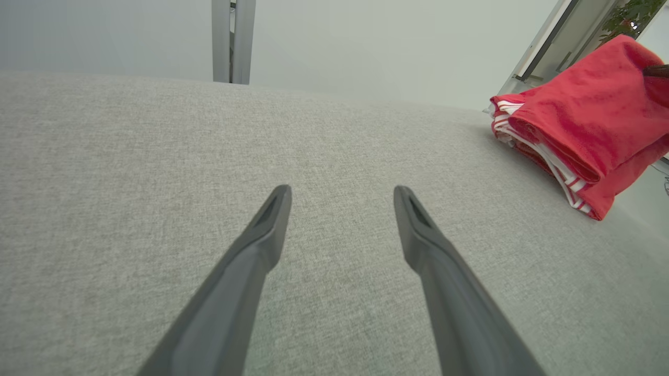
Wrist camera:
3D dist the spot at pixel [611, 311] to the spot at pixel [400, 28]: 69.0 cm
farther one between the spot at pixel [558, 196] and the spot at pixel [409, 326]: The spot at pixel [558, 196]
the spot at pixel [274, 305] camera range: 12.2 cm
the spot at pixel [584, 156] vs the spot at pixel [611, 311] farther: The spot at pixel [584, 156]
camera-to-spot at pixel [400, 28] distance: 65.9 cm
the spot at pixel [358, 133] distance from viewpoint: 27.0 cm
